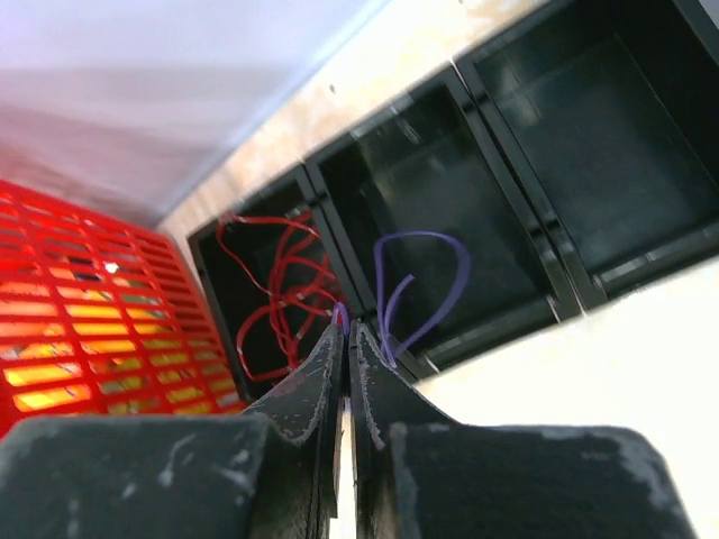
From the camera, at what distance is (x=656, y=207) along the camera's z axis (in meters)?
0.295

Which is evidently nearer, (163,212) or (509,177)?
(509,177)

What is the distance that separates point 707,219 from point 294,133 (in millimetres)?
331

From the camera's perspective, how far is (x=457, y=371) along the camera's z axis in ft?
1.128

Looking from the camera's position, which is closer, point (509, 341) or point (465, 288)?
point (509, 341)

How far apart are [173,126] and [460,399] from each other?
1.135 ft

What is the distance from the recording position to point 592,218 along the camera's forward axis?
310 mm

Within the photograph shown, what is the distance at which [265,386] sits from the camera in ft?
1.129

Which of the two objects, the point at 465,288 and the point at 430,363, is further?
the point at 465,288

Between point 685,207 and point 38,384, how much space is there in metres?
0.407

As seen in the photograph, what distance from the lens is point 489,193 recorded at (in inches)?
13.36

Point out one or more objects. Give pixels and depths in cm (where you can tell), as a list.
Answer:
- thin purple cable (433,281)
- black tray (540,203): 25.2 cm

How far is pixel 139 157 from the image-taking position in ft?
1.356

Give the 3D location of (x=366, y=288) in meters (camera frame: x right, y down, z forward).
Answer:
(0.005, 0.010, 0.293)

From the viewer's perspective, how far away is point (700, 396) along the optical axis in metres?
0.282

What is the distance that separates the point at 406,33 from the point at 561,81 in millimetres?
138

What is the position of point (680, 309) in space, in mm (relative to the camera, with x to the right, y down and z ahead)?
(213, 24, 288)

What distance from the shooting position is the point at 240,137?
1.470 ft
